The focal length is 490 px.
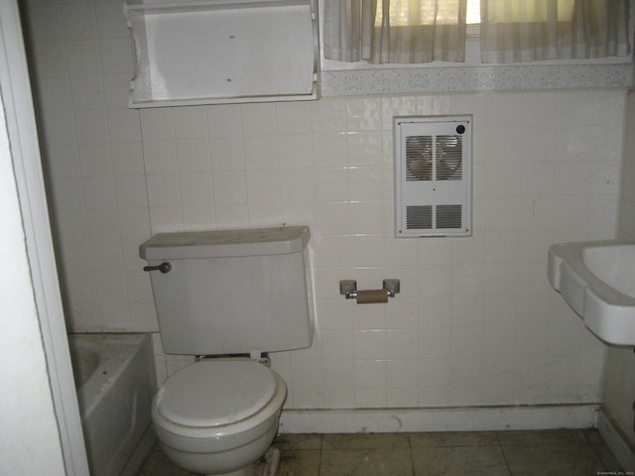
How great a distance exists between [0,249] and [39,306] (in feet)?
0.22

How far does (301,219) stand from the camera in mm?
1839

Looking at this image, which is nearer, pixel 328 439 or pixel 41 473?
pixel 41 473

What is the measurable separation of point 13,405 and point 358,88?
1501mm

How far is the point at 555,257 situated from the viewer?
4.85 ft

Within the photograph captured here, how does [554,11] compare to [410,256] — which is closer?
[554,11]

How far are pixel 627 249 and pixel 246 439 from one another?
4.10 feet

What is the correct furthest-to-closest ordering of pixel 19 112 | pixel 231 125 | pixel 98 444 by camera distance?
pixel 231 125 → pixel 98 444 → pixel 19 112

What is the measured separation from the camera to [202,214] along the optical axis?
1.86 metres

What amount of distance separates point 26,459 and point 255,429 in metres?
0.96

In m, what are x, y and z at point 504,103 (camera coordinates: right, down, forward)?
(0.66, -0.48, 1.73)

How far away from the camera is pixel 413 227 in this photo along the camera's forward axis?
5.99 ft

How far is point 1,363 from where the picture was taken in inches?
18.4

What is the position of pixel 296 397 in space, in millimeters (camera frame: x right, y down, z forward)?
(-87, 651, 2000)

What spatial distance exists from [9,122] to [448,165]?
1.54 metres

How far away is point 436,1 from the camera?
5.18 feet

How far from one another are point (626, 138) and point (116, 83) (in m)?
1.83

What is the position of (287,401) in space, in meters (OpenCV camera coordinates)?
(-0.12, 0.67, 2.01)

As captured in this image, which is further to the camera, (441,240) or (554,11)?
(441,240)

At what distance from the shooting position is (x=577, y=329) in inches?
74.4

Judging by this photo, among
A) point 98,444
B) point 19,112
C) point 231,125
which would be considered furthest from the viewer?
point 231,125

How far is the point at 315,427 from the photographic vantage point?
2.01 meters

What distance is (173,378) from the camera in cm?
161
